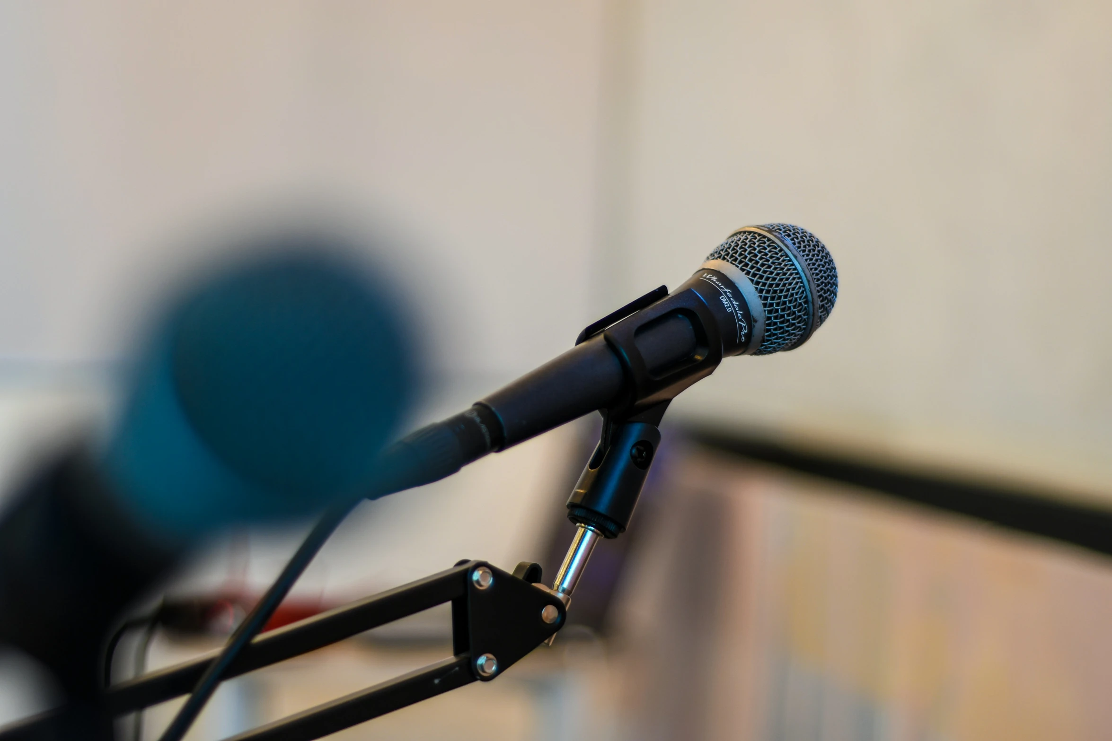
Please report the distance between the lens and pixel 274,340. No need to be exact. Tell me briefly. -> The camera is 16 inches from pixel 274,340.
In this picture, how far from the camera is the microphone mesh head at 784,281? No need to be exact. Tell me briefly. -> I'd say 20 inches.
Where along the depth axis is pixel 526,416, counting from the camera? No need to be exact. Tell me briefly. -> It's roughly 17 inches from the lens.
